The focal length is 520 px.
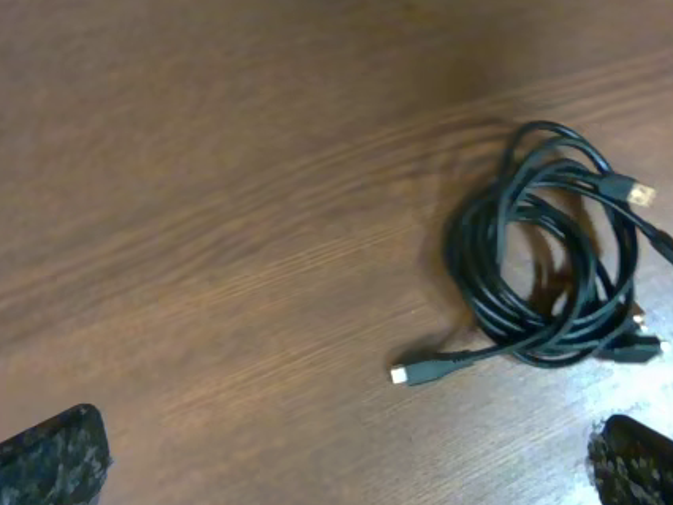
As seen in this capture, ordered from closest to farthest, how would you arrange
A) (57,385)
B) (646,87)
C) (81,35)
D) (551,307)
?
(57,385)
(81,35)
(551,307)
(646,87)

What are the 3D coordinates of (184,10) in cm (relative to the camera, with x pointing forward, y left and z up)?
(29.6, 8.6, 13.7)

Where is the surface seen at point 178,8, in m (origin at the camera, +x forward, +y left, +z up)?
(0.295, 0.089, 0.138)

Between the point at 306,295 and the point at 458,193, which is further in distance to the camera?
the point at 458,193

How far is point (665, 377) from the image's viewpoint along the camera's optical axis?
1.057 ft

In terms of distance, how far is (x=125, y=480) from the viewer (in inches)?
10.12

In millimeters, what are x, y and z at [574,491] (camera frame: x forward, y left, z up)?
(300, -144, -144)

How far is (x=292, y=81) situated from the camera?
30.1 centimetres

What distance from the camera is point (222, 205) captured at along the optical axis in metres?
0.284

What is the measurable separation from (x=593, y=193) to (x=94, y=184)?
282 mm

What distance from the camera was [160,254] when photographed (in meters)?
0.275

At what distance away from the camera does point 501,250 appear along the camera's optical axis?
0.926 feet

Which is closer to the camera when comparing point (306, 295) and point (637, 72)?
point (306, 295)

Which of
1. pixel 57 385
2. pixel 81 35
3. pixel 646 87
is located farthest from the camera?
pixel 646 87

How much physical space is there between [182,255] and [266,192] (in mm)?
57

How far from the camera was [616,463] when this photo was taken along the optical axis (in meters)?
0.087

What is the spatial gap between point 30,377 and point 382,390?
0.178 meters

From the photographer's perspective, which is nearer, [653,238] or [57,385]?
[57,385]

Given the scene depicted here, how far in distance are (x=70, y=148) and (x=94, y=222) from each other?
1.63 inches

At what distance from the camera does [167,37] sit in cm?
29.2

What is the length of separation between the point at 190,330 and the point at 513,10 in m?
0.288

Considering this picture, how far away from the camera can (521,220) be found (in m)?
0.315

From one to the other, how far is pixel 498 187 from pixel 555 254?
60 millimetres
